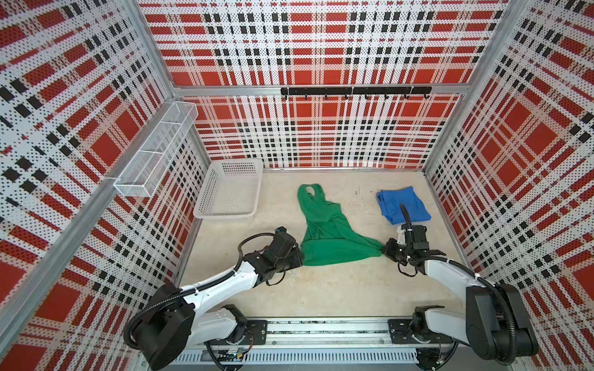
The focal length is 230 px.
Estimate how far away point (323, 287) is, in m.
0.852
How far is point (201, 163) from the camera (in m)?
1.179
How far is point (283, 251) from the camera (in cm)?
66.5
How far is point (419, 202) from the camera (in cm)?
106.1
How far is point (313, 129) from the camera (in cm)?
110.0
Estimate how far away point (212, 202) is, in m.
1.067
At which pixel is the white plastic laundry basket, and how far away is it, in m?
(230, 189), 1.152 m
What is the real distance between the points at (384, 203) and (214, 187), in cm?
82.2
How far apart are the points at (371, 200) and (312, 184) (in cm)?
30.6
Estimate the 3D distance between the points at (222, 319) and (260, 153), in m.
0.821
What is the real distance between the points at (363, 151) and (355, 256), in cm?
57.4
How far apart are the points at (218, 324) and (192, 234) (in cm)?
58.7
